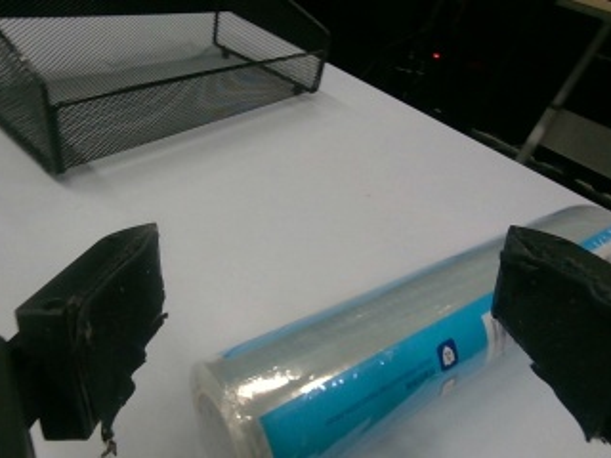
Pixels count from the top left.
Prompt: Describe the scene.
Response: A clear plastic-looking roll with a blue label lies on a white table between two dark gripper fingers. A black mesh tray sits behind it at the upper left. The background beyond the table is dark, with a small red light.

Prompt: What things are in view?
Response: Clear roll with blue label, black mesh tray, white table, gripper fingers, small red light.

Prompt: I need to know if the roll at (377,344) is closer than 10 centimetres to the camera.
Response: no

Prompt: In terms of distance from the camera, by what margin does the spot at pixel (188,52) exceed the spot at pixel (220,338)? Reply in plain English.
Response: 29.2 centimetres.

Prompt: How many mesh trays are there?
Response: There is one mesh tray.

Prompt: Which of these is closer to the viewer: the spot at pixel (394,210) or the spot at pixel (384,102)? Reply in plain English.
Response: That's the spot at pixel (394,210).

